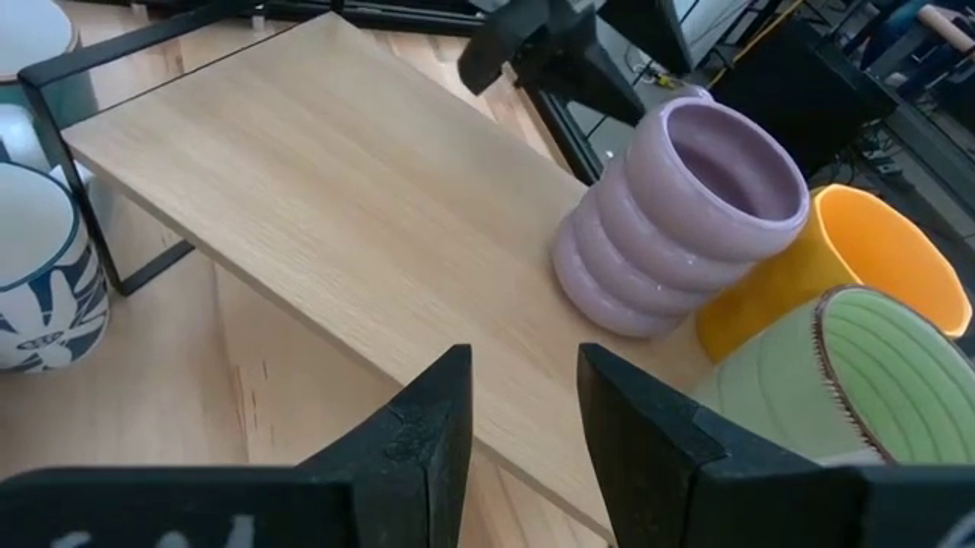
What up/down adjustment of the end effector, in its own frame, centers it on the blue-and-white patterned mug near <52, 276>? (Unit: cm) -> Shift 2.7 cm down.
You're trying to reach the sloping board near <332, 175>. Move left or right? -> Left, judging by the image.
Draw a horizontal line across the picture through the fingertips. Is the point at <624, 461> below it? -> Yes.
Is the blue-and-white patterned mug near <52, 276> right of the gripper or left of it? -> Going by the photo, left.
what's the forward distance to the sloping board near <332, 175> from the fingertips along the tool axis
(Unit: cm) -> 18.0 cm along the approach axis.
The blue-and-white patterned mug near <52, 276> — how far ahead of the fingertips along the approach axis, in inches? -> Approx. 5.0 in.
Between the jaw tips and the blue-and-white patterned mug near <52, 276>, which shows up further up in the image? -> In the image, the blue-and-white patterned mug near <52, 276> appears further up.
